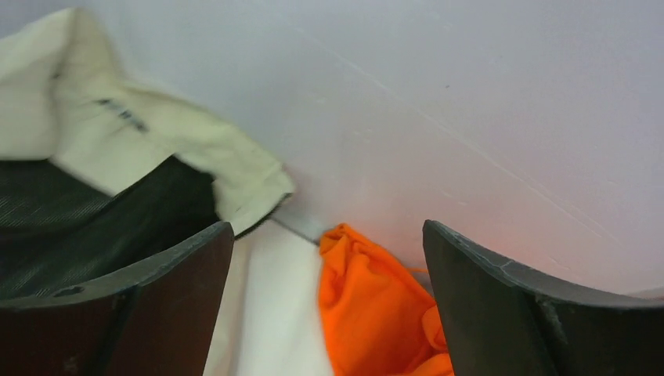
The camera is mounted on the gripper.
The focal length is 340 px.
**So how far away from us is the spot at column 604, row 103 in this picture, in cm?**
It's about 24.2 centimetres away.

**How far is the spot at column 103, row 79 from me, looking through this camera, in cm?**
37.3 centimetres.

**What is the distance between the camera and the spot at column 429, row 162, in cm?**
Looks like 33.5 centimetres.

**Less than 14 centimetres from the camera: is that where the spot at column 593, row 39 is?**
no

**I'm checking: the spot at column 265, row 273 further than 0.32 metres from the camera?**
yes

